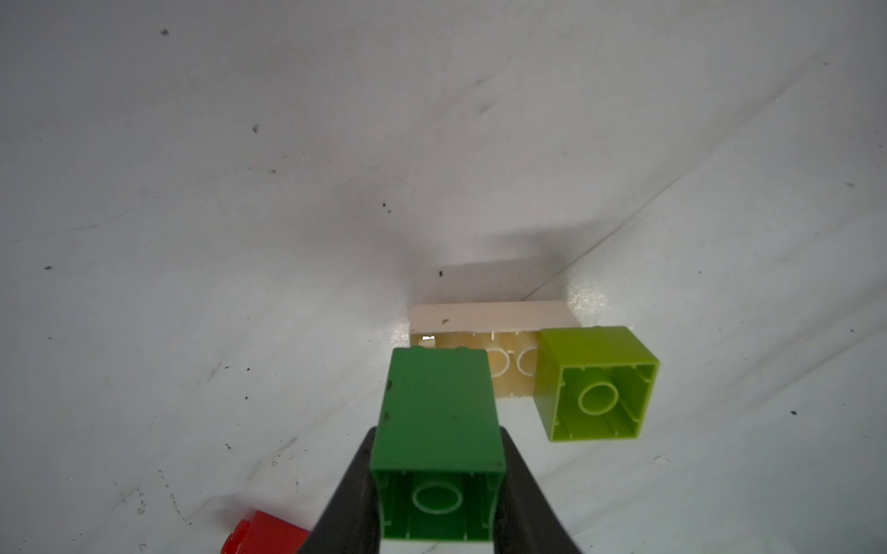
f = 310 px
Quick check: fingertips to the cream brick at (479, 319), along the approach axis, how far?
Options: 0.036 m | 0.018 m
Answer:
0.036 m
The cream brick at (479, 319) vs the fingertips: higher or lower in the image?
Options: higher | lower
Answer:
higher
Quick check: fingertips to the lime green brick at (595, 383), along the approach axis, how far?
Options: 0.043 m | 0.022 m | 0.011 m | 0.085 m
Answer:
0.011 m
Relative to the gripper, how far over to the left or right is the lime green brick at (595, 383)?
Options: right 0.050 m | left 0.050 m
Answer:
right 0.050 m
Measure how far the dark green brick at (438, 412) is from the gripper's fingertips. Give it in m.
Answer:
0.016 m.
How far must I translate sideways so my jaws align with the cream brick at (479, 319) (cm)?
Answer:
Right 1.5 cm.
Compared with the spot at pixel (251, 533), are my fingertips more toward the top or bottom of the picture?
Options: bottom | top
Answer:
top
